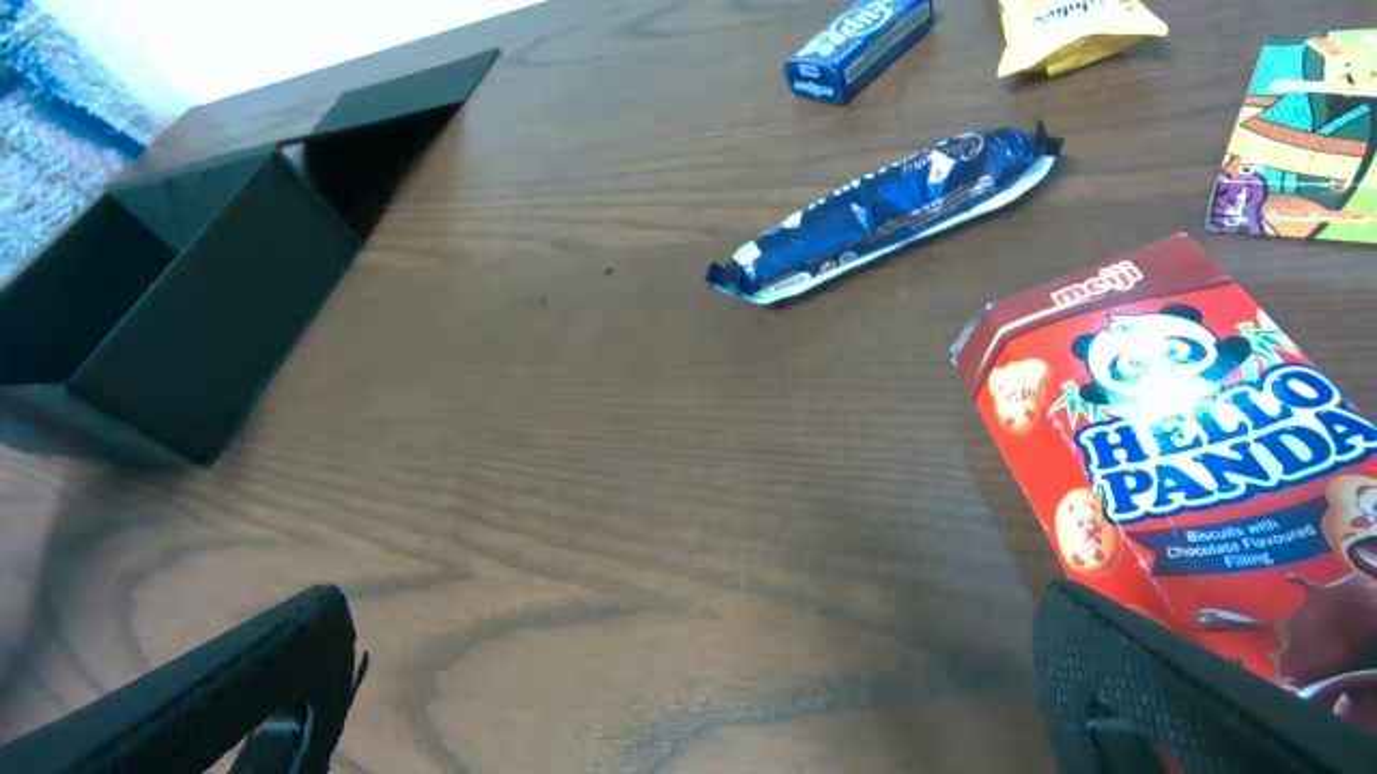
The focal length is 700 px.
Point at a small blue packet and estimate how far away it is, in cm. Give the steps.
Location: (969, 175)
Edges: (711, 285), (1057, 138)
Size in the image = √((1057 − 711)² + (285 − 138)²) = 376 px
True size ≈ 14.7 cm
Distance from the camera = focal length × true size ÷ size in the image = 700 × 14.7 ÷ 376 = 27.4 cm
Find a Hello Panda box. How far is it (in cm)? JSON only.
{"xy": [1188, 443], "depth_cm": 16.4}
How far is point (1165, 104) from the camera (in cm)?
28.7
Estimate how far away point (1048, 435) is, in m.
0.184
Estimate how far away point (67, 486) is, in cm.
43.5
